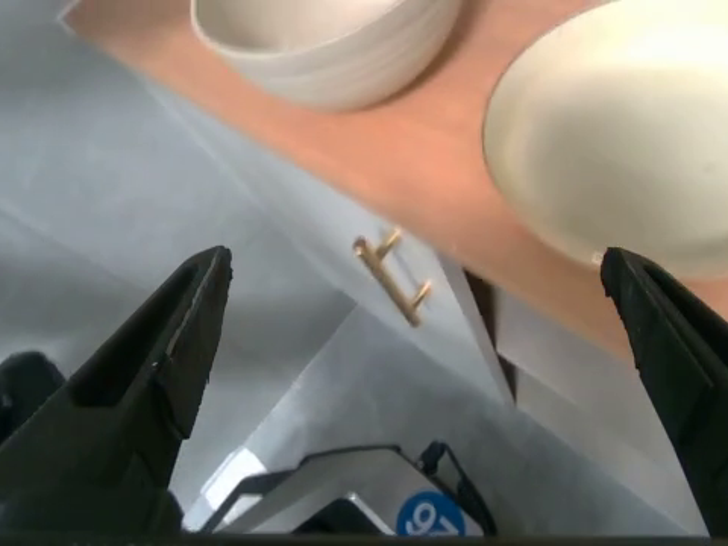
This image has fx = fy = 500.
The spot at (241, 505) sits 81.2 cm from the camera.
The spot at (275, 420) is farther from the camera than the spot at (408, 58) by 83.4 cm.
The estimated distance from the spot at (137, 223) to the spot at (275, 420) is 57.5 cm.
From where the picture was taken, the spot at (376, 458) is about 73.0 cm away.
